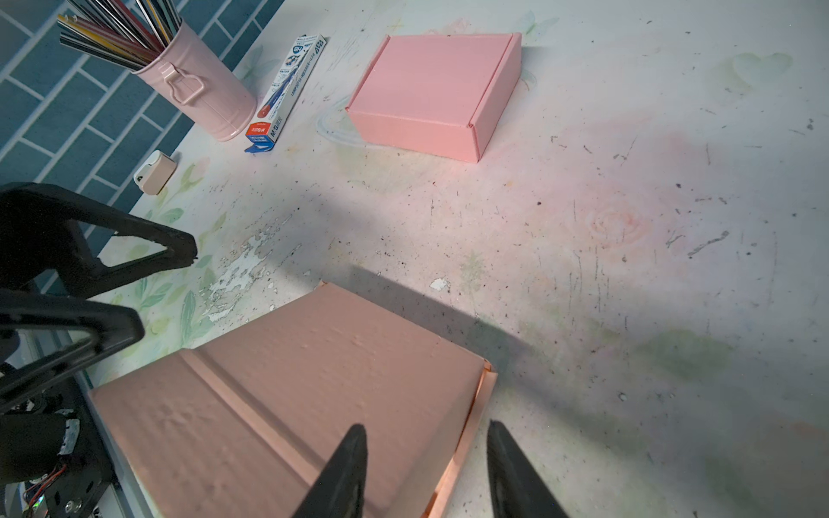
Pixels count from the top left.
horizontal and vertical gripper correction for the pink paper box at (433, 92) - 15 millimeters right; 104 millimeters up
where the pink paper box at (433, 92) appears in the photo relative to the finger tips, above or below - above
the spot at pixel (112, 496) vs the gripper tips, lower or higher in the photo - lower
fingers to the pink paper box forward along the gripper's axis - 257 millimeters
